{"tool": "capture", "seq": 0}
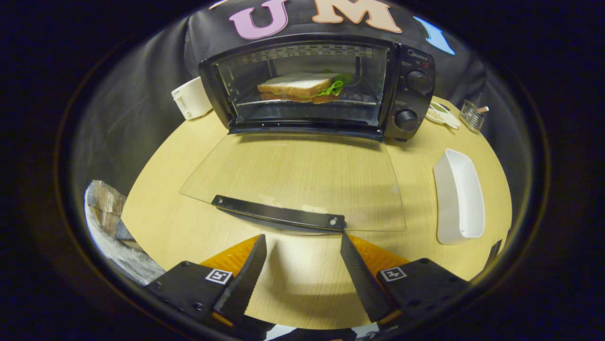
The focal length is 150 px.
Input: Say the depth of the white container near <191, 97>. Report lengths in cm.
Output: roughly 31.4 centimeters
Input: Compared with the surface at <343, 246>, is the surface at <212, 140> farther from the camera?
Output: yep
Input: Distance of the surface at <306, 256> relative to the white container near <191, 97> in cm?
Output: roughly 54.3 centimeters
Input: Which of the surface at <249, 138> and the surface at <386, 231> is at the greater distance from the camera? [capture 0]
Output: the surface at <249, 138>
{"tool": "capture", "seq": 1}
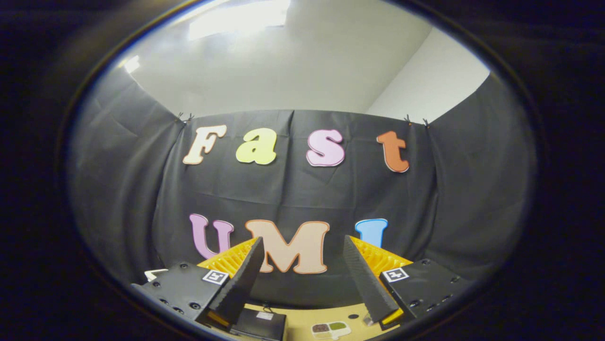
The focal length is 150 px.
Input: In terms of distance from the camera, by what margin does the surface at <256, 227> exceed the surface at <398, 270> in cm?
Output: roughly 53.0 centimeters
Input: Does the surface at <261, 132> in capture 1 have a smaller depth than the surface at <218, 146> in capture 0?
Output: nope
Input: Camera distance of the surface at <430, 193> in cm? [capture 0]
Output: roughly 17.3 centimeters
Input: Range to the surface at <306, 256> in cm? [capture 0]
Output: roughly 14.3 centimeters
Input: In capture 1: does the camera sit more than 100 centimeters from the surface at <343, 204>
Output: nope
